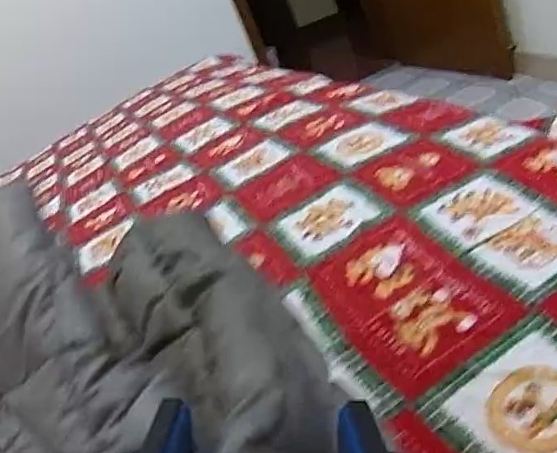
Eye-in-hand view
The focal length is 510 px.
quick check: the grey coat located at [43, 353] or the spot at pixel [221, 4] closer to cam?
the grey coat located at [43, 353]

quick check: the spot at pixel [369, 91] or the spot at pixel [200, 7] closer to cam?
the spot at pixel [369, 91]

Estimate depth: the spot at pixel [481, 48].
2.14 metres

